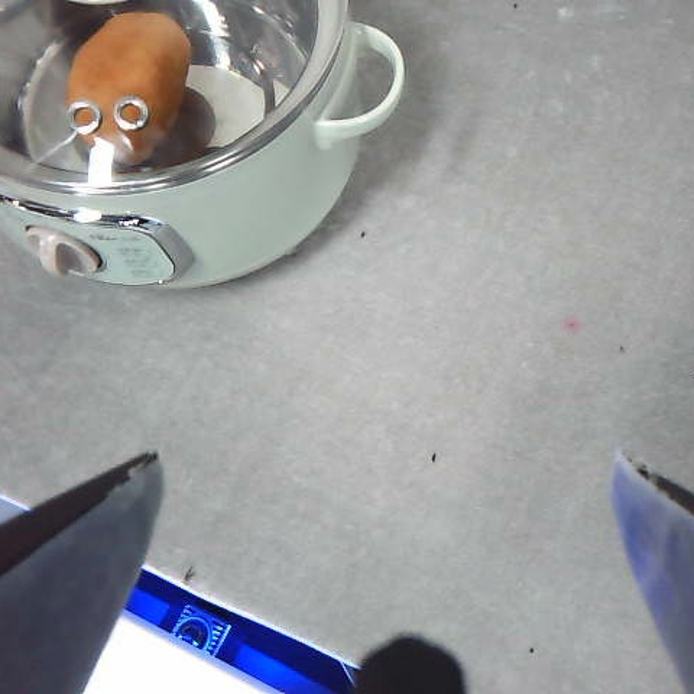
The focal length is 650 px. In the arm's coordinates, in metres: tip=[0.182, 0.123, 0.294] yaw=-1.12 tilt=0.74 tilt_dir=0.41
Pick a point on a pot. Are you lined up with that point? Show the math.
Pot: at (239, 180)
Spot straight below the gripper: (377, 553)
Offset right in the image ~ -0.077 m
Offset up in the image ~ 0.177 m
Image right, in the arm's axes = (cos(yaw), sin(yaw)) = (cos(-1.12), sin(-1.12)) = (0.436, -0.900)
Image up, in the arm's axes = (-sin(yaw), cos(yaw)) = (0.900, 0.436)
Move = offset right * image right + offset up * image up = -0.077 * (0.436, -0.900) + 0.177 * (0.900, 0.436) = (0.126, 0.146) m
Target = tip + move = (0.182, 0.123) + (0.126, 0.146) = (0.308, 0.269) m
Length of the move = sqrt(0.126**2 + 0.146**2) = 0.193 m
Lined up (within 0.02 m)? 0.193 >= 0.02, so no
